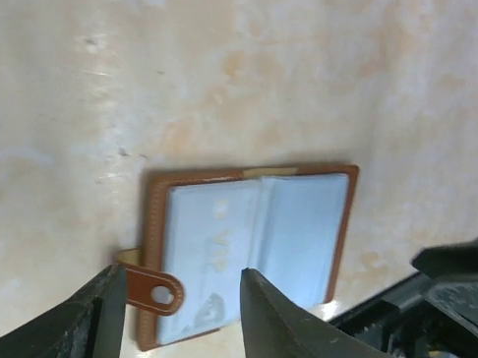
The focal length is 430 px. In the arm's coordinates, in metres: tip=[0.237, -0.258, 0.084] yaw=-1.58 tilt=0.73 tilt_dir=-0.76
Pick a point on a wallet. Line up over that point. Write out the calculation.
Wallet: at (235, 219)
Spot straight below the gripper: (103, 219)
Error right in the image ≈ 0.075 m
Error up in the image ≈ -0.012 m
Image right, in the arm's axes = (cos(yaw), sin(yaw)) = (cos(-1.58), sin(-1.58)) = (-0.009, -1.000)
Image up, in the arm's axes = (-sin(yaw), cos(yaw)) = (1.000, -0.009)
Move = error right * image right + error up * image up = 0.075 * (-0.009, -1.000) + (-0.012) * (1.000, -0.009) = (-0.013, -0.075) m
New position = tip + move = (0.237, -0.258) + (-0.013, -0.075) = (0.224, -0.333) m
Length of the move = sqrt((-0.013)^2 + (-0.075)^2) = 0.076 m
Lined up before the move (within 0.02 m)? 0.076 >= 0.02, so no
